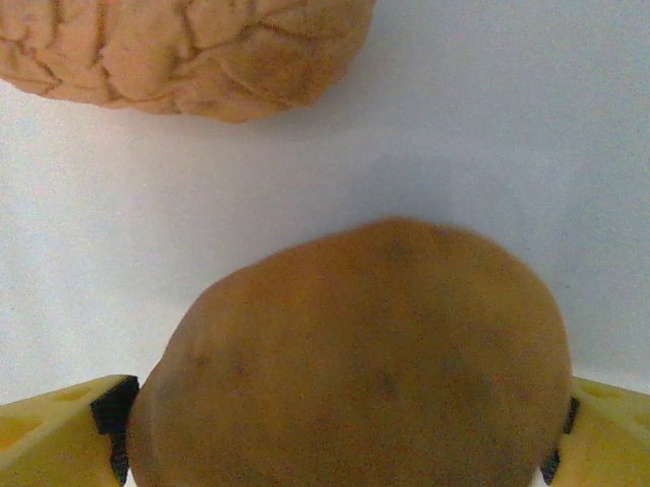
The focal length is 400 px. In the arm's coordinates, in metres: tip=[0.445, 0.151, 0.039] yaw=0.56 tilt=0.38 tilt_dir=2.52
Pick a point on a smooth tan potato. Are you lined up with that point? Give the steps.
Smooth tan potato: pixel (354, 334)
Going straight down, the gripper lands at: (332, 395)
Gap right in the picture ~ 0.006 m
Gap up in the picture ~ 0.019 m
Picture right, in the arm's axes = (cos(yaw), sin(yaw)) = (cos(0.56), sin(0.56)) = (0.847, 0.531)
Picture up, in the arm's axes = (-sin(yaw), cos(yaw)) = (-0.531, 0.847)
Move = gap right * picture right + gap up * picture up = 0.006 * (0.847, 0.531) + 0.019 * (-0.531, 0.847) = (-0.005, 0.019) m
Target = tip + move = (0.445, 0.151) + (-0.005, 0.019) = (0.440, 0.170) m
Length of the move = sqrt((-0.005)**2 + 0.019**2) = 0.01965 m
Lined up (within 0.02 m)? 0.01965 < 0.02, so yes
